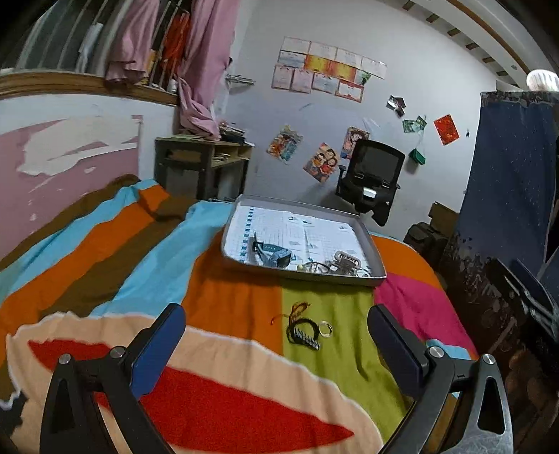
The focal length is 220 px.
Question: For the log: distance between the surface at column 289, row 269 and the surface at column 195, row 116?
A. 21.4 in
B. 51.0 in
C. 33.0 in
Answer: B

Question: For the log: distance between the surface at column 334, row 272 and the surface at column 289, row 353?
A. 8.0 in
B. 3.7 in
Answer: A

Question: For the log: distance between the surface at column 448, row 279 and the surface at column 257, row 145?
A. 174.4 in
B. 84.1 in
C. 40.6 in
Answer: B

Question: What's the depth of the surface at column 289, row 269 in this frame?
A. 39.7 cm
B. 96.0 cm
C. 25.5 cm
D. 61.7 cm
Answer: A

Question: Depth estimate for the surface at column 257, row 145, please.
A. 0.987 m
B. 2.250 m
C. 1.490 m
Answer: B

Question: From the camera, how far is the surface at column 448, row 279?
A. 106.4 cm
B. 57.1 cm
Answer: A

